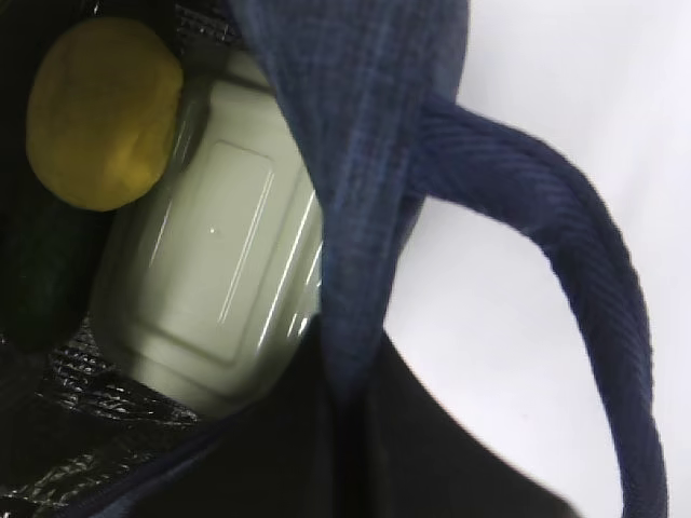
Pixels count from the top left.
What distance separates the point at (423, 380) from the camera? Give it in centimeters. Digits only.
31
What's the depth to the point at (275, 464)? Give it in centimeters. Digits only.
7
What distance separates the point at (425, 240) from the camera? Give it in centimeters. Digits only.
30
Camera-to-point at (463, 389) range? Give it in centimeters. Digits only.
31
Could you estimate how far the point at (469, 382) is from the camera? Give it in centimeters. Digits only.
31
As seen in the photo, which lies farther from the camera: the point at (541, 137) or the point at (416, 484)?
point at (541, 137)
